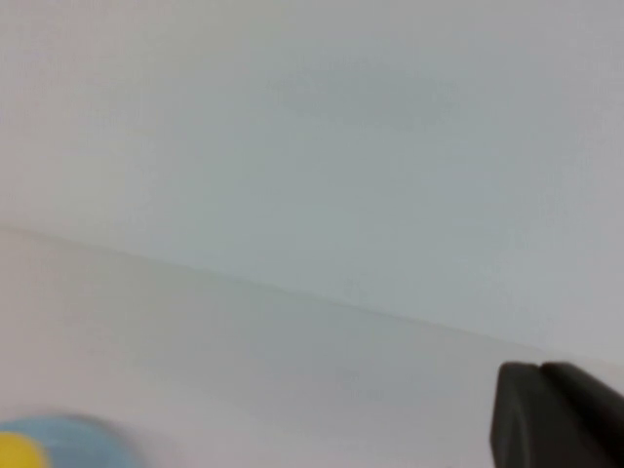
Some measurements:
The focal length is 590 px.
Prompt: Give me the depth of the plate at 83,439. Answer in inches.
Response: I'd say 18.5 inches.

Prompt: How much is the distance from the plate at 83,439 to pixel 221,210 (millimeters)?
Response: About 243 millimeters apart.

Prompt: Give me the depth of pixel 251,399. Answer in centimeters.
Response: That's 51.6 centimeters.

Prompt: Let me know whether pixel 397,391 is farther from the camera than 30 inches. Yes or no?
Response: no

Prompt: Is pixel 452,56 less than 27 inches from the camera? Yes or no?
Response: yes

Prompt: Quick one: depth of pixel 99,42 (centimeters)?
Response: Estimated at 52.1 centimeters.

